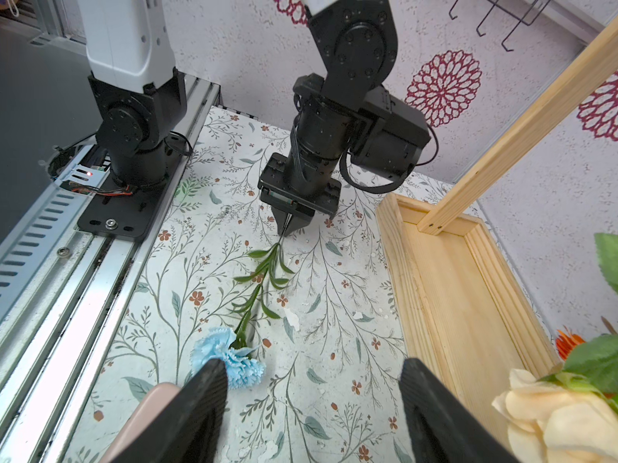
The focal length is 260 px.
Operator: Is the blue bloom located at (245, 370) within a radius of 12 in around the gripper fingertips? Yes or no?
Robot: Yes
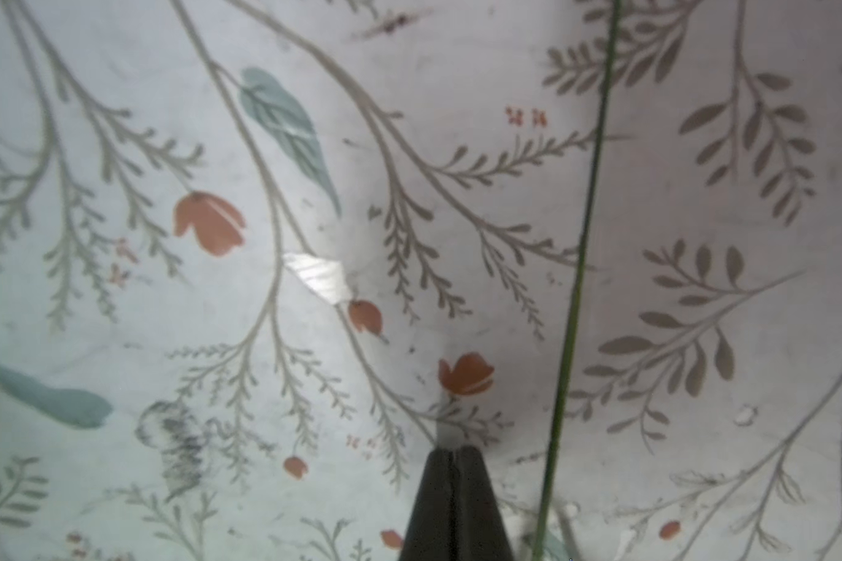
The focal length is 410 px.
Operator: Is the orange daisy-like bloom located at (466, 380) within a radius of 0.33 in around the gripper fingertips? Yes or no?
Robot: No
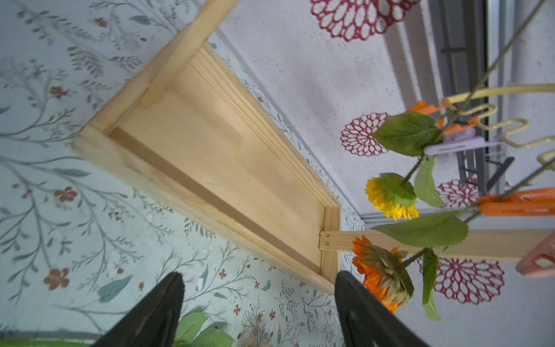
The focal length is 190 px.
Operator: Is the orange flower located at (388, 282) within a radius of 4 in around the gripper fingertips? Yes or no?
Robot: No
